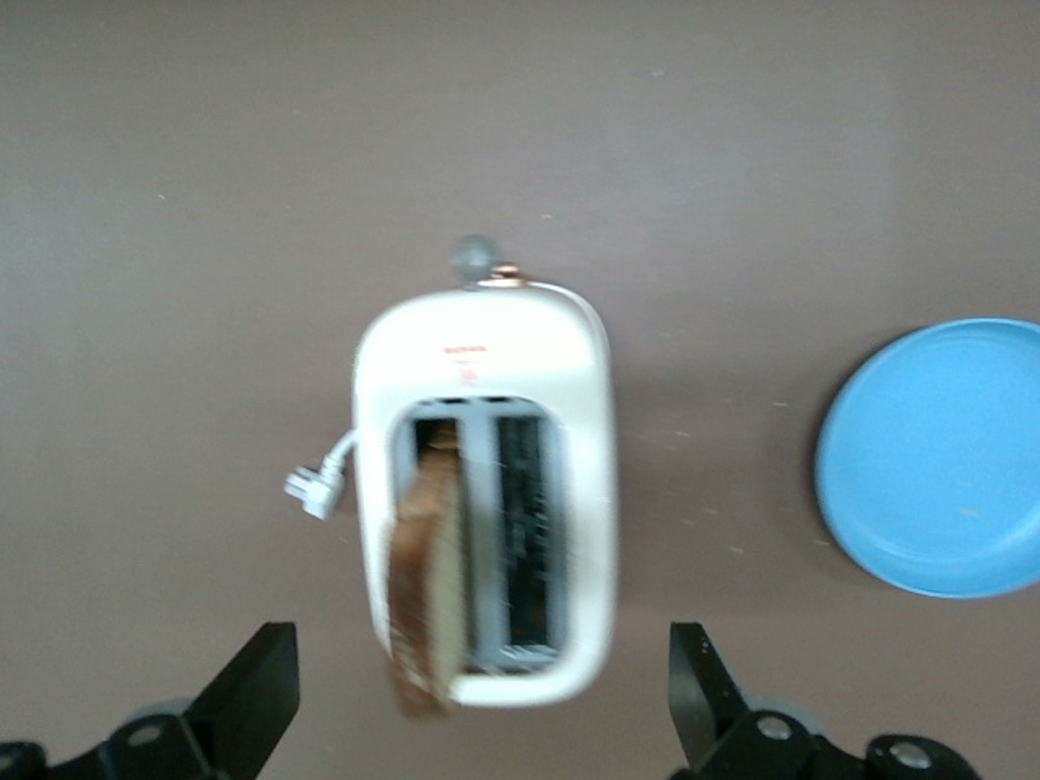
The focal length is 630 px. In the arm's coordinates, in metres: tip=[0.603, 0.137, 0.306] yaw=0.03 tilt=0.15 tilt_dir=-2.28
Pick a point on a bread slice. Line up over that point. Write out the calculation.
Bread slice: at (428, 564)
Where the gripper would land: (537, 454)
Error right in the picture ≈ -0.038 m
Error up in the picture ≈ -0.022 m
Picture right, in the arm's axes = (cos(yaw), sin(yaw)) = (cos(0.03), sin(0.03)) = (1.000, 0.030)
Picture up, in the arm's axes = (-sin(yaw), cos(yaw)) = (-0.030, 1.000)
Move = error right · picture right + error up · picture up = -0.038 · (1.000, 0.030) + (-0.022) · (-0.030, 1.000) = (-0.037, -0.023) m
Goal = tip + move = (0.603, 0.137) + (-0.037, -0.023) = (0.566, 0.114) m
Distance to move = √((-0.037)² + (-0.023)²) = 0.044 m
Lined up before the move (within 0.02 m)? 0.044 ≥ 0.02, so no
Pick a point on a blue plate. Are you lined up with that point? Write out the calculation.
Blue plate: at (930, 439)
Where the gripper would land: (537, 454)
Error right in the picture ≈ 0.267 m
Error up in the picture ≈ -0.030 m (measured in the arm's xy plane; from this camera angle, the point appears above the landing spot)
Picture right, in the arm's axes = (cos(yaw), sin(yaw)) = (cos(0.03), sin(0.03)) = (1.000, 0.030)
Picture up, in the arm's axes = (-sin(yaw), cos(yaw)) = (-0.030, 1.000)
Move = error right · picture right + error up · picture up = 0.267 · (1.000, 0.030) + (-0.030) · (-0.030, 1.000) = (0.268, -0.022) m
Goal = tip + move = (0.603, 0.137) + (0.268, -0.022) = (0.871, 0.115) m
Distance to move = √(0.268² + (-0.022)²) = 0.269 m
Lined up (within 0.02 m)? 0.269 ≥ 0.02, so no
